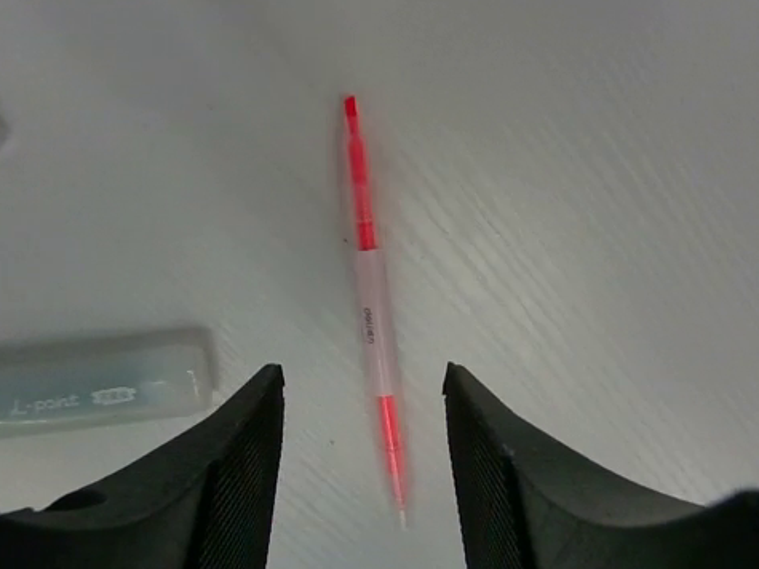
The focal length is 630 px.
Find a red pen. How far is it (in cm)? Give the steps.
Position in the image: (369, 266)
Opposite edges: (347, 98), (402, 524)
Apparent size = √((402 − 347)² + (524 − 98)²) = 430 px
True size ≈ 14.7 cm
Depth = focal length × true size / apparent size = 630 × 14.7 / 430 = 21.5 cm
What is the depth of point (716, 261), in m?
0.21
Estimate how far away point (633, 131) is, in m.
0.20
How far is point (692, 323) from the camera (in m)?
0.21
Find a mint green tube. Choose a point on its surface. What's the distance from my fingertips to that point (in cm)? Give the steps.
Where the fingertips would meet: pixel (361, 378), depth ≈ 14.9 cm
Mint green tube: pixel (146, 378), depth ≈ 19.4 cm
Forward = object depth − fingertip depth = 19.4 − 14.9 = 4.5 cm
Right of the fingertips ≈ -6.8 cm
Down from the fingertips ≈ 0.6 cm
Total distance = √(forward² + right² + down²) = √(4.5² + (-6.8)² + 0.6²) = 8.2 cm
